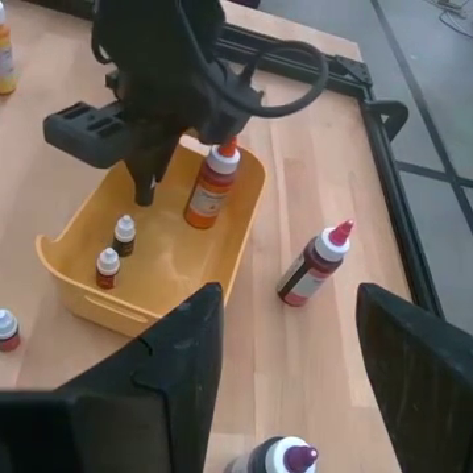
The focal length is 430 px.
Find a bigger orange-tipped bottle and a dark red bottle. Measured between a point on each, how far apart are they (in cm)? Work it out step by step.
Bigger orange-tipped bottle: at (211, 183), depth: about 39.8 cm
Dark red bottle: at (318, 264), depth: about 38.0 cm
Gap across the image: about 12.0 cm
Depth gap = 39.8 - 38.0 = 1.8 cm
Distance = sqrt(gap across the image^2 + depth gap^2) = sqrt(12.0^2 + 1.8^2) = 12.1 cm
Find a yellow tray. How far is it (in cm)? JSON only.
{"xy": [166, 254], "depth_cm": 41.6}
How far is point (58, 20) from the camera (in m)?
0.585
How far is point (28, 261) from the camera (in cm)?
37.2
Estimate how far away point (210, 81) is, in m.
0.285
